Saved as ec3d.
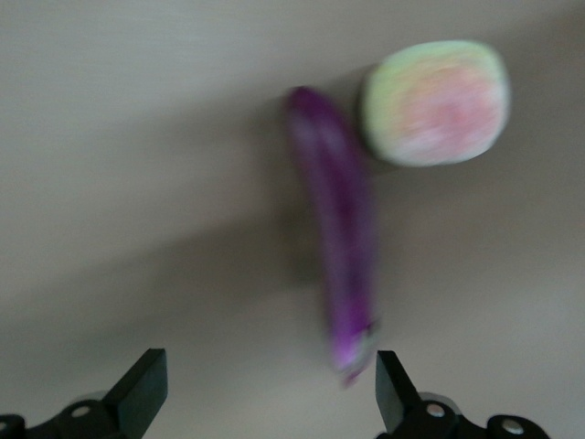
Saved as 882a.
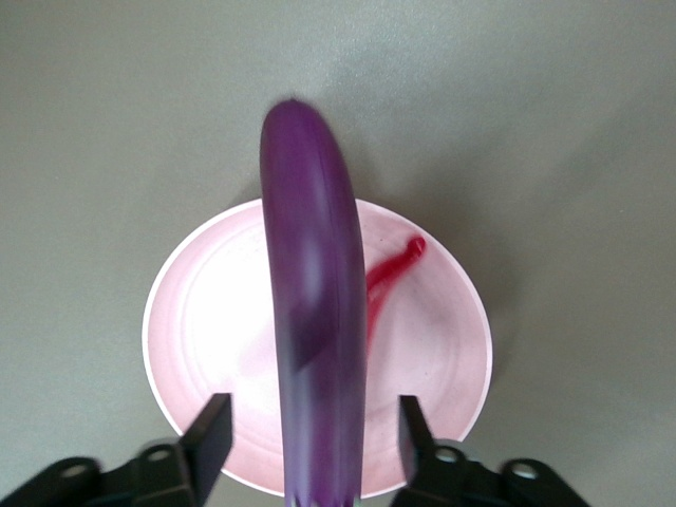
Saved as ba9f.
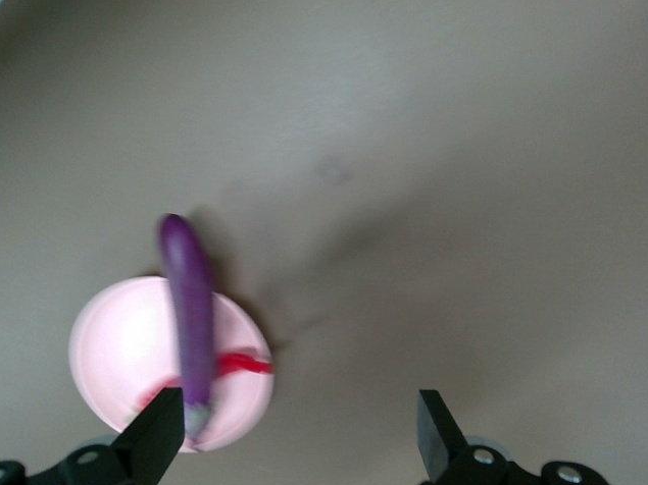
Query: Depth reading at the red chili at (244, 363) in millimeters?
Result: 395
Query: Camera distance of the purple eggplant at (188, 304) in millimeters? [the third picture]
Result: 342
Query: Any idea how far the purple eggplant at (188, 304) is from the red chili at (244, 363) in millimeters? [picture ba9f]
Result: 93
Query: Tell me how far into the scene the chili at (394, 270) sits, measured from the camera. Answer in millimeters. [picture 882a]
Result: 223
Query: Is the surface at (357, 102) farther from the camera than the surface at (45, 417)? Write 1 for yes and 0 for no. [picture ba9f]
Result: 0
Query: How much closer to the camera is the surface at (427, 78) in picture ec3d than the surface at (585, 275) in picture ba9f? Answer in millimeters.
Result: 180
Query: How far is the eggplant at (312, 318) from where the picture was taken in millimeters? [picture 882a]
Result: 137
